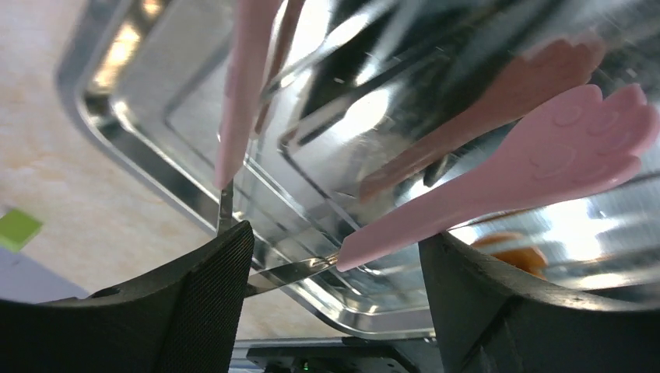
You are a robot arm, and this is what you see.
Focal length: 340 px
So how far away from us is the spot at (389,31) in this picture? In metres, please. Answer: 0.11m
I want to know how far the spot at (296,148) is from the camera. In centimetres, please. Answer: 16cm
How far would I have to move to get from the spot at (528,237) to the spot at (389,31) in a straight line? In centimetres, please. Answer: 12cm
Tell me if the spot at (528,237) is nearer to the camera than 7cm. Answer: no
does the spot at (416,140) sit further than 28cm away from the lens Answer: no
